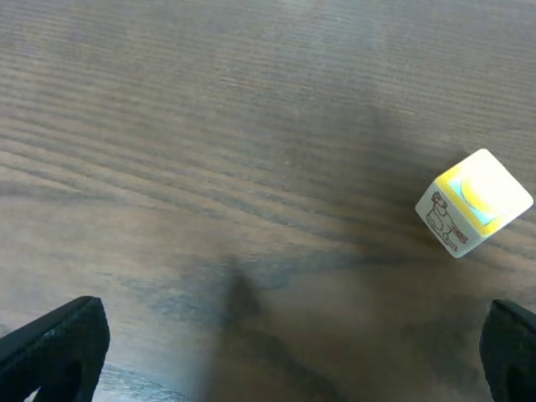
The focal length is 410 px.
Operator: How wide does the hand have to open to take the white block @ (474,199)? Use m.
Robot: It measures about 0.041 m.
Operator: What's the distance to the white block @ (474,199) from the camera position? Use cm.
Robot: 16.3 cm, roughly.
